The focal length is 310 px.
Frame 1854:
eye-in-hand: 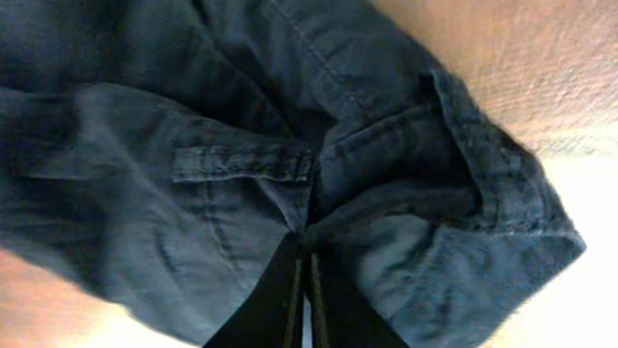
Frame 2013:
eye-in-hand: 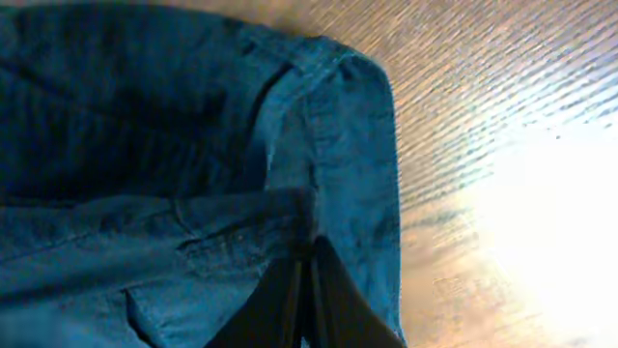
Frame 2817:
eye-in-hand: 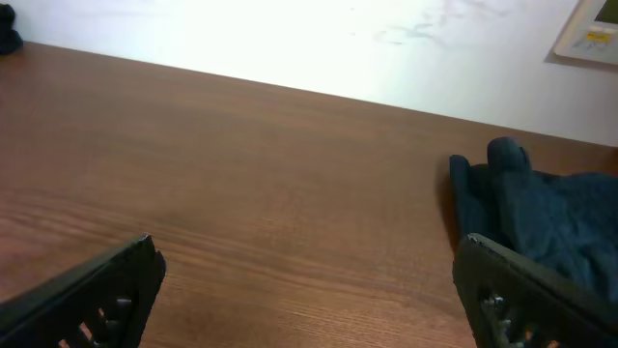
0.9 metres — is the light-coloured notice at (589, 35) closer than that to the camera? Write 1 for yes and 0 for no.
1

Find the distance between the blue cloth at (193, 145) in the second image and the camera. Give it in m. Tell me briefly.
About 0.173 metres from the camera.

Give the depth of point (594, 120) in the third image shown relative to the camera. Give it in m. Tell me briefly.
Estimated at 0.580 metres.

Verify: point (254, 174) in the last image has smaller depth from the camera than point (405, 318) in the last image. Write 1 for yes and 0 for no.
0

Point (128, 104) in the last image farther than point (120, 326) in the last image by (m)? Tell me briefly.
By about 0.406 metres.

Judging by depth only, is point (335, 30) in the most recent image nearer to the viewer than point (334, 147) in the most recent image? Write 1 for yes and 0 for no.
0

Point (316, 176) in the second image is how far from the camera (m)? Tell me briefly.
Depth: 0.166 metres.

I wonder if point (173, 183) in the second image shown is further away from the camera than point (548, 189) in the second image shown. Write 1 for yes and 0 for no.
1

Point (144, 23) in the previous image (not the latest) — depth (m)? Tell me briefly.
Close to 0.162 metres.

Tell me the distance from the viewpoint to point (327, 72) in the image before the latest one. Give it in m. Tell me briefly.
Its depth is about 0.152 metres.

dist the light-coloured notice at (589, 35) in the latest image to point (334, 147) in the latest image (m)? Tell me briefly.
Straight line: 0.442 metres.

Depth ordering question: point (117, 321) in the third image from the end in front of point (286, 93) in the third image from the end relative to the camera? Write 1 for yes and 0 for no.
0

